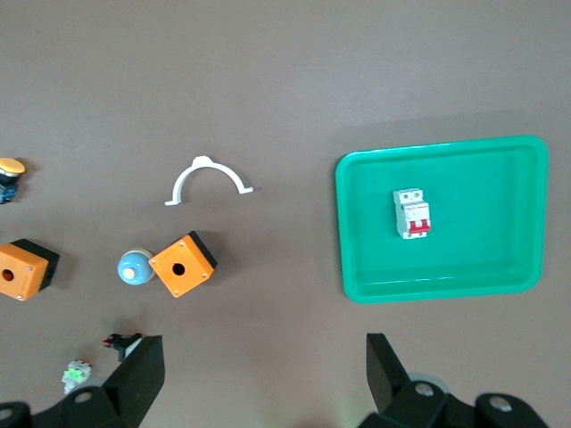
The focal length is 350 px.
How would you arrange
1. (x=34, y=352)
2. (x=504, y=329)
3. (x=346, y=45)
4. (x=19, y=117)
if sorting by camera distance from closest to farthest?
(x=346, y=45), (x=19, y=117), (x=504, y=329), (x=34, y=352)

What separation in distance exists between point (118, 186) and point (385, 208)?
467mm

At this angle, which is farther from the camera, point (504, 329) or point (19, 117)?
point (504, 329)

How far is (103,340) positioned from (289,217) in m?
0.444

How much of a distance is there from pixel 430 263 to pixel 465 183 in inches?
5.88

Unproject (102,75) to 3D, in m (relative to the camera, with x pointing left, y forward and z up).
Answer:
(0.306, 0.564, 0.231)

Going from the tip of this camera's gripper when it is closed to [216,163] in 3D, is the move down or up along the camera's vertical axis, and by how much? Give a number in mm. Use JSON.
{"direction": "up", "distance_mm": 148}

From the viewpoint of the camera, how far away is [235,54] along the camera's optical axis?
21.58 inches

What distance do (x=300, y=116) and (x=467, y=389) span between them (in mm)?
601

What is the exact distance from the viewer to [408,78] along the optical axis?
544 millimetres

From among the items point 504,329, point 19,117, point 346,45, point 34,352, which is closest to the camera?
point 346,45

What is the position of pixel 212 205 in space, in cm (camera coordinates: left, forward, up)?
(13.1, 60.4, 1.7)

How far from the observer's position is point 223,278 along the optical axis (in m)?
0.633

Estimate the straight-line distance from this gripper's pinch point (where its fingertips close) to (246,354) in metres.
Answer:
0.546

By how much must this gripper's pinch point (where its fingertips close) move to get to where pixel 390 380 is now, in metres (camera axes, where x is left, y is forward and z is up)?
(-0.045, -0.050, 0.005)

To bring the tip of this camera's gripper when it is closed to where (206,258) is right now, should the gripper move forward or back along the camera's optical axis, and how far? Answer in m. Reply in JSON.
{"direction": "forward", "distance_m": 0.427}

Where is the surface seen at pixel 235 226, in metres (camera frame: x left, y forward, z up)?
(0.092, 0.610, -0.019)

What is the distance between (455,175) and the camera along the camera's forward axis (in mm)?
571

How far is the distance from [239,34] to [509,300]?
0.652 meters

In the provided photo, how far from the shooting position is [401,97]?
55.0 cm

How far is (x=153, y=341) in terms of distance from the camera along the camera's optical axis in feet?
0.464

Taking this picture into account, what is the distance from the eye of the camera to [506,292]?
0.585 meters

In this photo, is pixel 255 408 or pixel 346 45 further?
pixel 255 408

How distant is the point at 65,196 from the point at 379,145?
557mm

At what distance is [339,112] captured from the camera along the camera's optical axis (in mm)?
560

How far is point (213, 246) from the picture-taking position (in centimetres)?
62.0

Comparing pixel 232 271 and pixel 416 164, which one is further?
pixel 232 271
